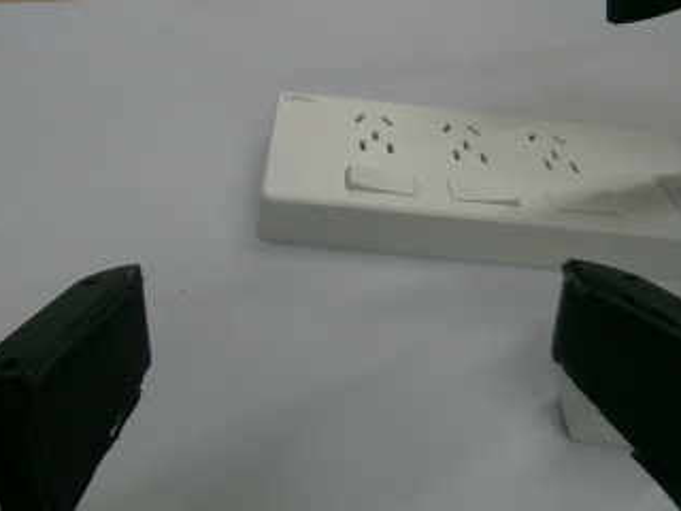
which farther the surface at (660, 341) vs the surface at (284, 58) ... the surface at (284, 58)
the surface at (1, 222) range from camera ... 18.4 cm
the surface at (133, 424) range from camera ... 13.8 cm
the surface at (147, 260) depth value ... 18.2 cm
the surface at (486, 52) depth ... 37.4 cm
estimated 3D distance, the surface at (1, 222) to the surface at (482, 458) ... 20.7 cm
